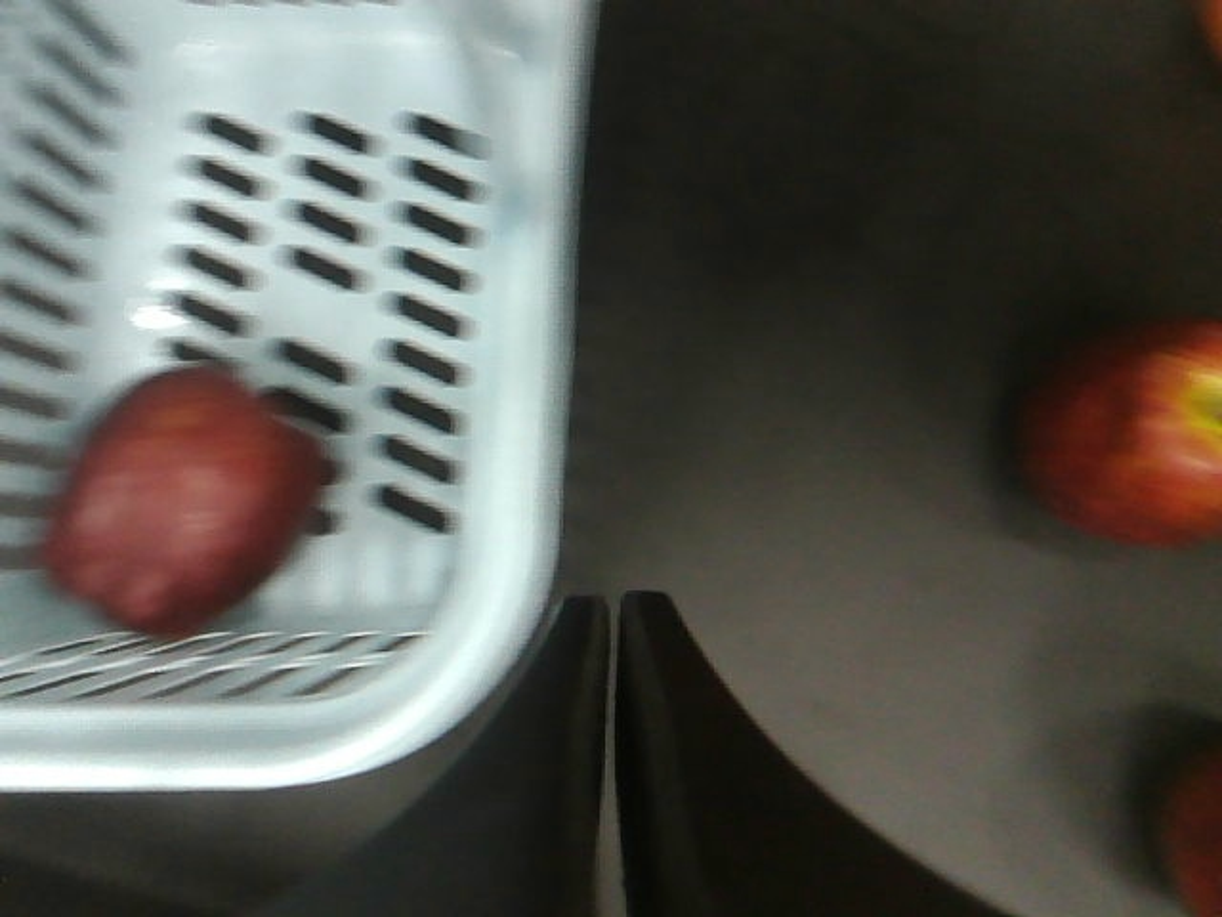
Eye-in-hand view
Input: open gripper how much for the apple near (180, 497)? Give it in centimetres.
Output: ~6.7 cm
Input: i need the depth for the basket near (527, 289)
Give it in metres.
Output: ~0.220 m
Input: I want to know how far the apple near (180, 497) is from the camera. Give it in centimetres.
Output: ~28.1 cm
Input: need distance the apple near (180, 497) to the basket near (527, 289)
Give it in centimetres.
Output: ~13.5 cm
